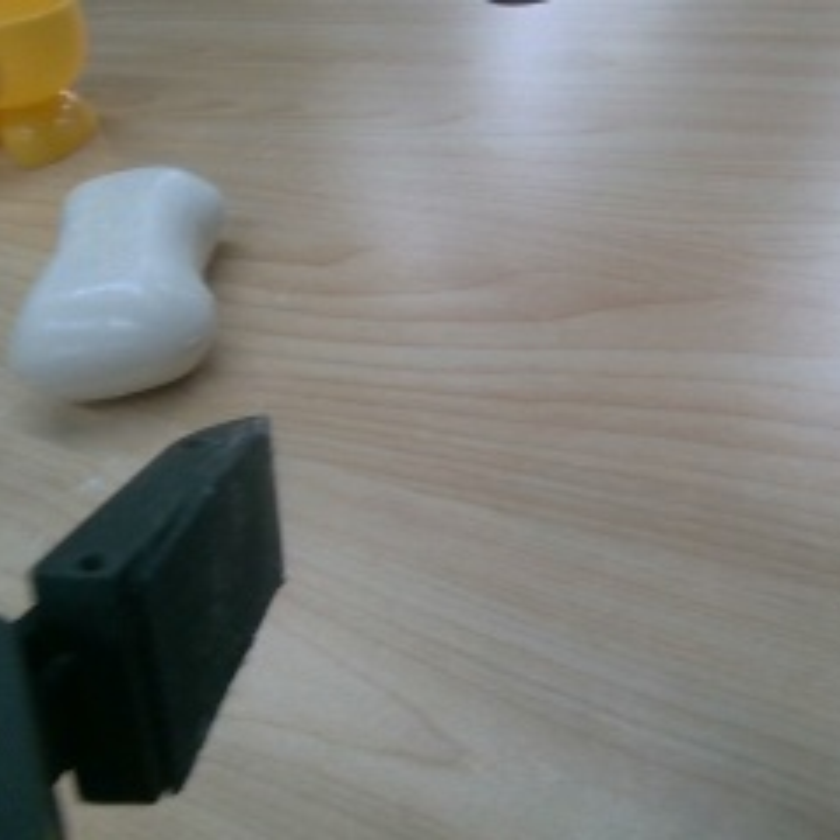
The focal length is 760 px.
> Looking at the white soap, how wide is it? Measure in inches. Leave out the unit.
1.8
